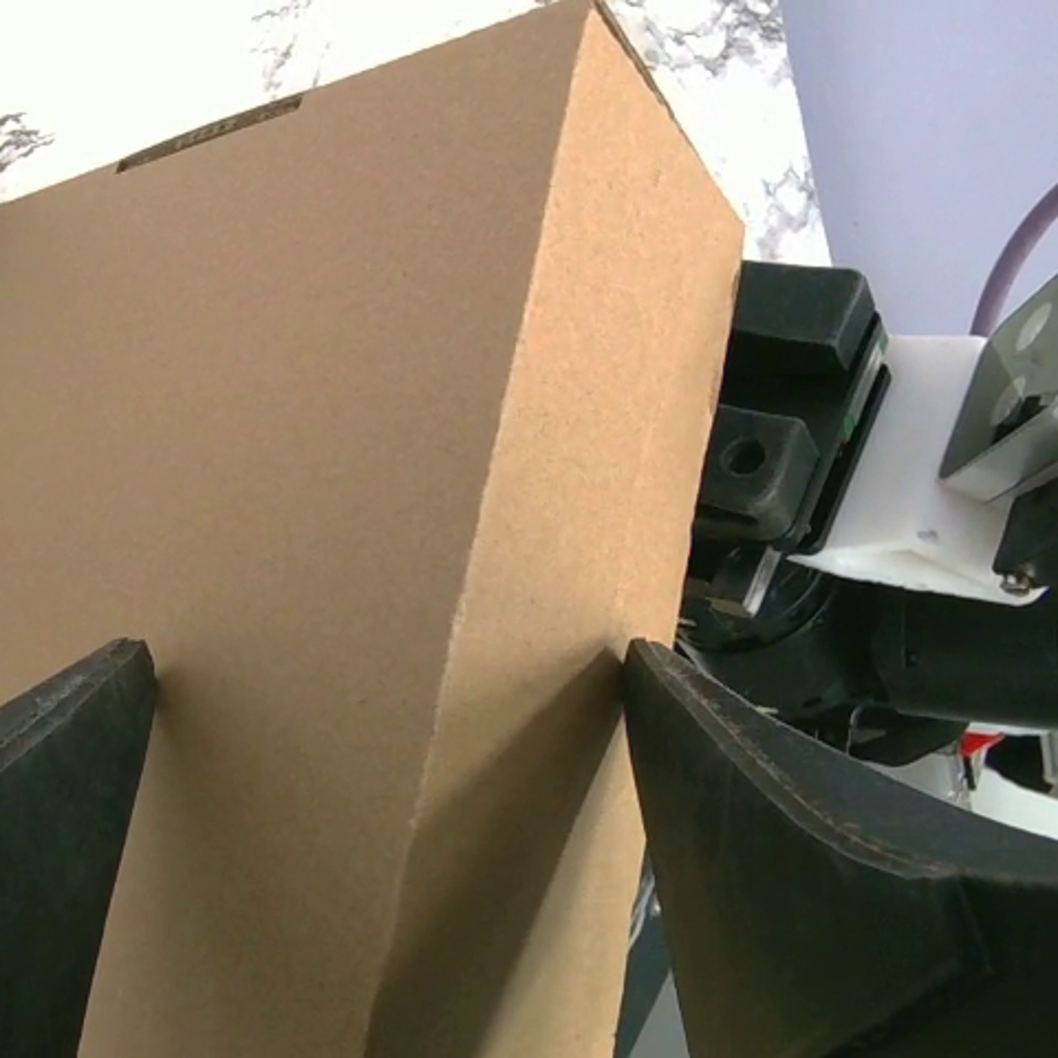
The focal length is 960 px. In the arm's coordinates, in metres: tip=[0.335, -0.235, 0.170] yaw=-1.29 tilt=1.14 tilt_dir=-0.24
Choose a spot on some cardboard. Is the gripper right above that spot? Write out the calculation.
Cardboard: at (316, 439)
Going straight down, the gripper lands at: (385, 660)
Gap right in the picture: about -0.013 m
Gap up in the picture: about 0.033 m
Picture right, in the arm's axes = (cos(yaw), sin(yaw)) = (cos(-1.29), sin(-1.29)) = (0.277, -0.961)
Picture up, in the arm's axes = (-sin(yaw), cos(yaw)) = (0.961, 0.277)
Move = gap right * picture right + gap up * picture up = -0.013 * (0.277, -0.961) + 0.033 * (0.961, 0.277) = (0.028, 0.022) m
New position = tip + move = (0.335, -0.235) + (0.028, 0.022) = (0.363, -0.213) m
Distance to move = sqrt(0.028^2 + 0.022^2) = 0.036 m
Lined up (within 0.02 m)? 0.036 >= 0.02, so no
